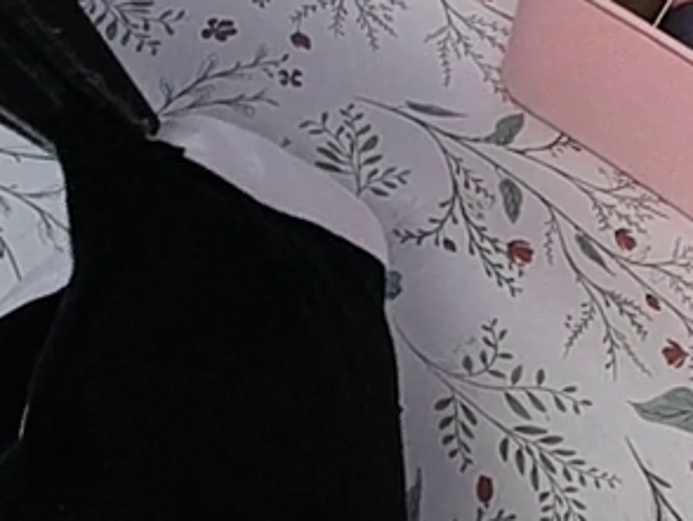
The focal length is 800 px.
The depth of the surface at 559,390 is 29.6 centimeters.
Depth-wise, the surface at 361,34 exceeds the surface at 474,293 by 7.0 centimeters.
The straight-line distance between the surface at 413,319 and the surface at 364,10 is 17.4 centimeters.
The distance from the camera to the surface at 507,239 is 32.9 centimeters.
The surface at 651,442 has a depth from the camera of 29.0 centimeters.
